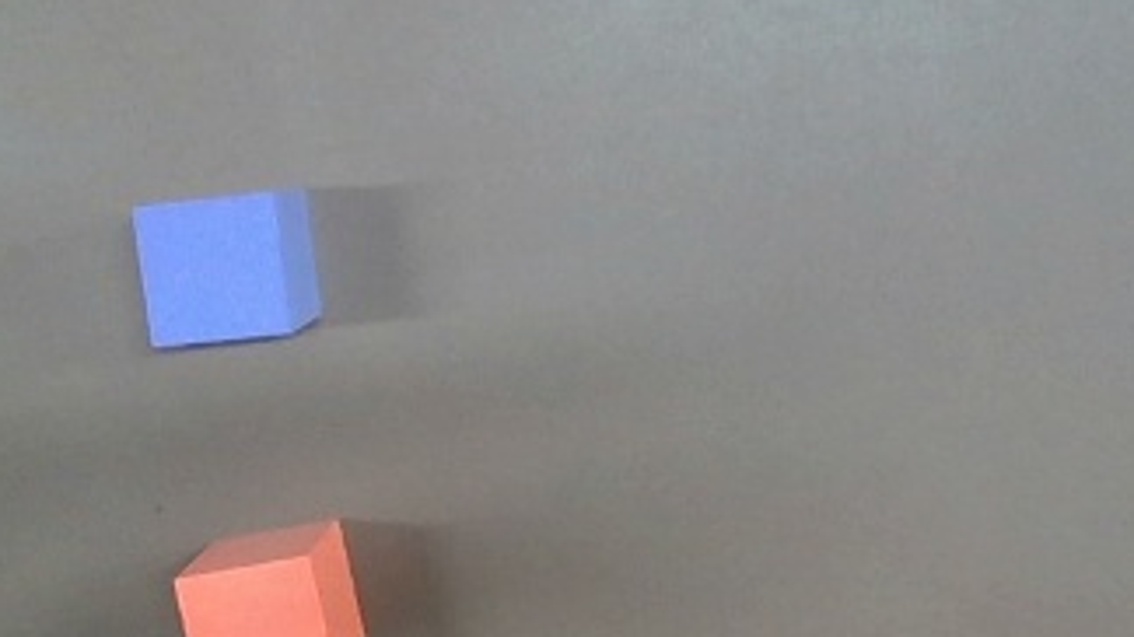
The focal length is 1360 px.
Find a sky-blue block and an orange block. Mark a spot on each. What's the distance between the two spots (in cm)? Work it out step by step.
Sky-blue block: at (225, 260), depth ≈ 56.9 cm
Orange block: at (271, 610), depth ≈ 59.3 cm
Gap across the image ≈ 15.3 cm
Depth gap = 59.3 − 56.9 = 2.4 cm
Total distance = √(gap across the image² + depth gap²) = √(15.3² + 2.4²) = 15.5 cm
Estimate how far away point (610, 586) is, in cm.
65.0
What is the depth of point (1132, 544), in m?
0.64
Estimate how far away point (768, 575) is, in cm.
64.7
